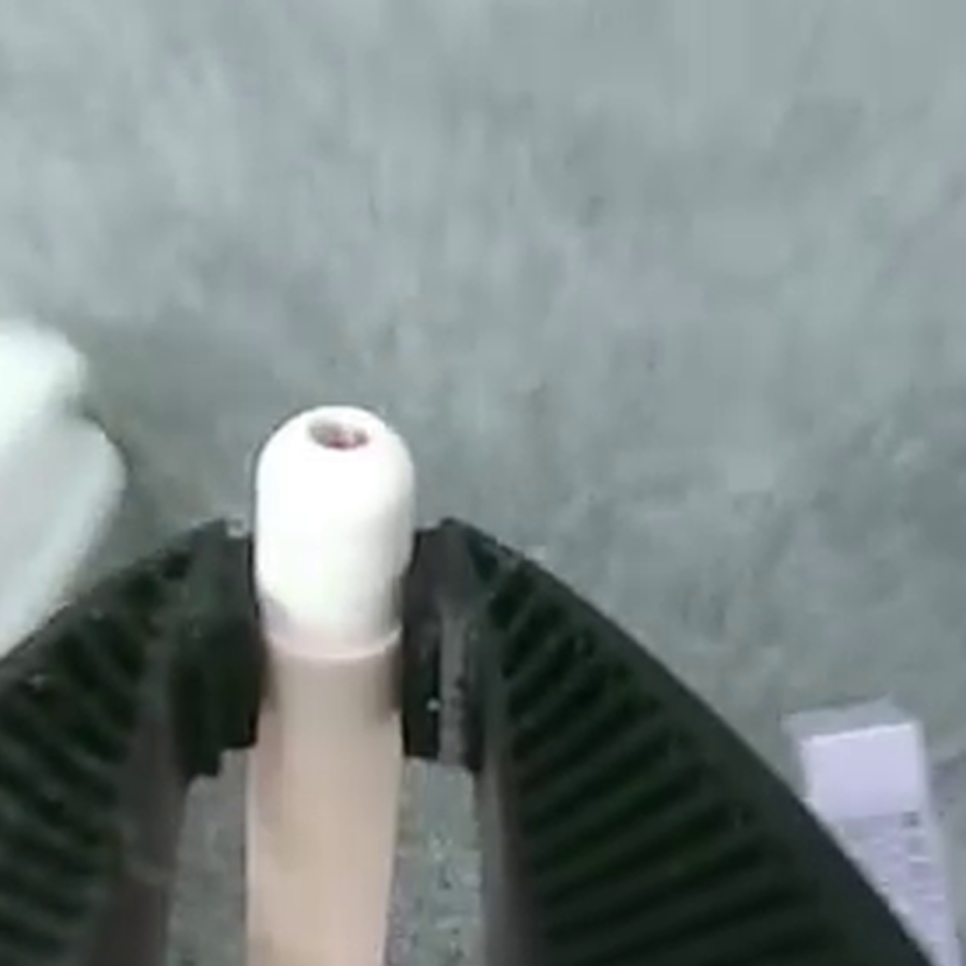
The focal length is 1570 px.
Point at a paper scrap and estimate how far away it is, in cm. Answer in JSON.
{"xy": [869, 810], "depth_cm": 19.9}
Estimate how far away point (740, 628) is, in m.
0.210
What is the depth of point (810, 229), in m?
0.207
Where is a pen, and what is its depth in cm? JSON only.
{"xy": [309, 869], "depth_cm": 14.2}
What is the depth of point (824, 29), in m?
0.203
